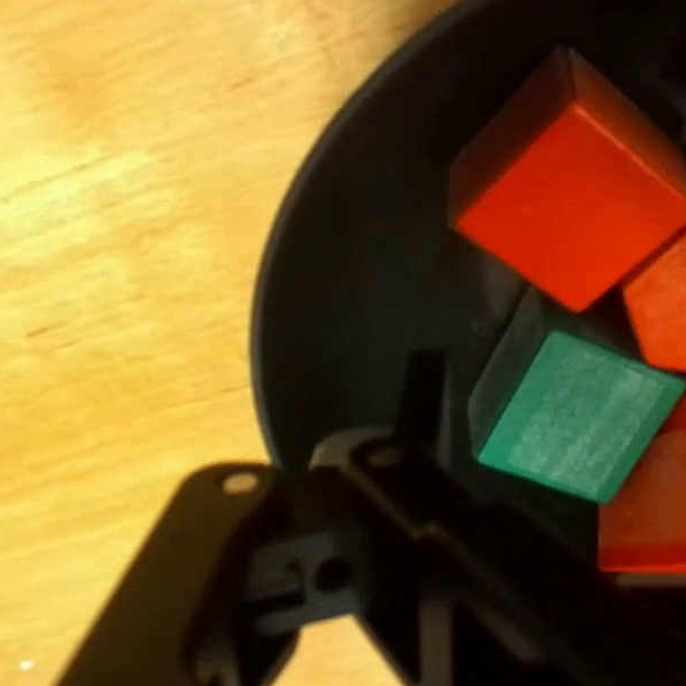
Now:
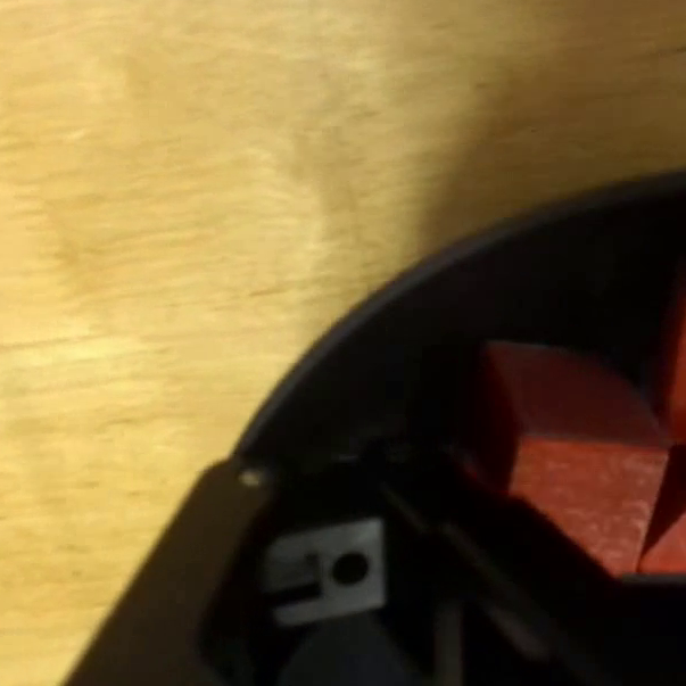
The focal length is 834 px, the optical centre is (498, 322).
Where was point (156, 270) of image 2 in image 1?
[143, 82]
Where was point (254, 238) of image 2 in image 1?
[219, 32]
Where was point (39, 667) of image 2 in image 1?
[139, 471]
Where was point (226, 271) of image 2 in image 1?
[203, 70]
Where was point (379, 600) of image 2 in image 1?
on the gripper
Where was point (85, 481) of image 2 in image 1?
[134, 295]
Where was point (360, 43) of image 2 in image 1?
out of view
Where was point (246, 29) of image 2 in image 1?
out of view
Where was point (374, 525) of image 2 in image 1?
on the gripper
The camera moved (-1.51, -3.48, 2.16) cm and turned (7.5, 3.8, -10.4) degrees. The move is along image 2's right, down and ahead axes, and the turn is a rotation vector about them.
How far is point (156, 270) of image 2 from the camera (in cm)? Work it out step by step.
Same point in image 1: (143, 82)
Lens distortion: small
With the camera's turn undone = (143, 82) rotated by (-7.5, -3.8, 10.4) degrees = (129, 127)
Shift in y = 127 − 270 = -143 px
Pixels from centre = 127 − 322 = -195 px
Depth = (focal length × move down − pixels from centre × move ahead) / shift = (834 × (-3.48) − (-195) × 2.16) / (-143) = (-2902.32 − (-421.2)) / (-143) = -2481.12 / (-143) = 17.4 cm
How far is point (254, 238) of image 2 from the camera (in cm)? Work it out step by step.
Same point in image 1: (219, 32)
Lens distortion: small
With the camera's turn undone = (219, 32) rotated by (-7.5, -3.8, 10.4) degrees = (216, 95)
Shift in y = 95 − 238 = -143 px
Pixels from centre = 95 − 322 = -227 px
Depth = (focal length × move down − pixels from centre × move ahead) / shift = (834 × (-3.48) − (-227) × 2.16) / (-143) = (-2902.32 − (-490.32)) / (-143) = -2412 / (-143) = 16.9 cm
